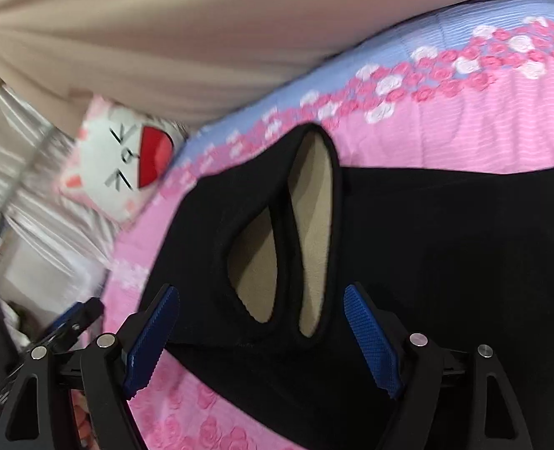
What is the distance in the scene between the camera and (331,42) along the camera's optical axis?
1.090 ft

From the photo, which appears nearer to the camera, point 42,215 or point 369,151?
point 369,151

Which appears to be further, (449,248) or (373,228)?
(373,228)

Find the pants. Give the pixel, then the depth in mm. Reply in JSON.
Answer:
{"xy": [427, 241], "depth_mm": 152}

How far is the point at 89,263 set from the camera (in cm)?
62.0

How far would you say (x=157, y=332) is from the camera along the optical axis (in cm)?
8.5

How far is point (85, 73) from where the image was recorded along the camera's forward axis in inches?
17.54

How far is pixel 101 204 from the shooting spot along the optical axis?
0.694 metres

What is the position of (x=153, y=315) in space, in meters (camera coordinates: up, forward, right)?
(-0.035, 0.086, -0.046)

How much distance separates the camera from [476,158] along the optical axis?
0.151 meters

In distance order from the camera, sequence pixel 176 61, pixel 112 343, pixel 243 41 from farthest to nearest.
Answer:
pixel 176 61, pixel 243 41, pixel 112 343

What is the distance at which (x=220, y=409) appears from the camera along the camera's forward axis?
192mm

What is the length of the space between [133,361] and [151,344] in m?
0.015

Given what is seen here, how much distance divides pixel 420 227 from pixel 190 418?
0.278 meters

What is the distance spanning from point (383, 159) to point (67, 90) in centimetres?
88.7

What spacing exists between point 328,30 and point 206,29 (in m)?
0.188

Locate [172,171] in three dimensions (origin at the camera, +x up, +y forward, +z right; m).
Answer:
(0.162, 0.719, -0.311)

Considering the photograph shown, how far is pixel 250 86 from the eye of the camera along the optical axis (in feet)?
1.584
